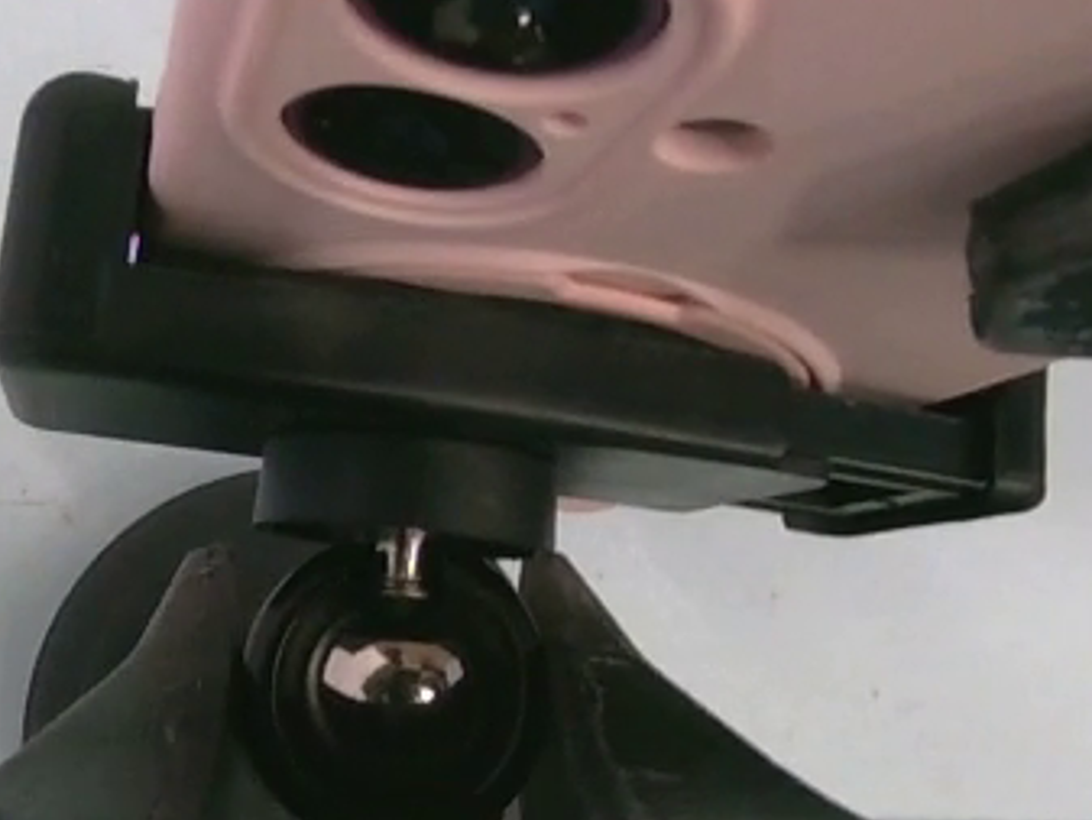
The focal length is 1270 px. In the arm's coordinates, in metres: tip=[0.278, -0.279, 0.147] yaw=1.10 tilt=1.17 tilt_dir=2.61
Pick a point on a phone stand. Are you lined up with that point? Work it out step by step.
Phone stand: pixel (442, 377)
Going straight down, the gripper lands at: (403, 552)
Offset right in the picture ≈ -0.005 m (measured in the arm's xy plane; from this camera angle, the point appears right of the landing spot)
Offset up in the picture ≈ 0.004 m
Picture right, in the arm's axes = (cos(yaw), sin(yaw)) = (cos(1.10), sin(1.10)) = (0.454, 0.891)
Picture up, in the arm's axes = (-sin(yaw), cos(yaw)) = (-0.891, 0.454)
Move = offset right * picture right + offset up * picture up = -0.005 * (0.454, 0.891) + 0.004 * (-0.891, 0.454) = (-0.006, -0.003) m
Target = tip + move = (0.278, -0.279) + (-0.006, -0.003) = (0.272, -0.282) m
Distance to move = sqrt((-0.006)^2 + (-0.003)^2) = 0.007 m
Lined up (within 0.02 m)? 0.007 < 0.02, so yes
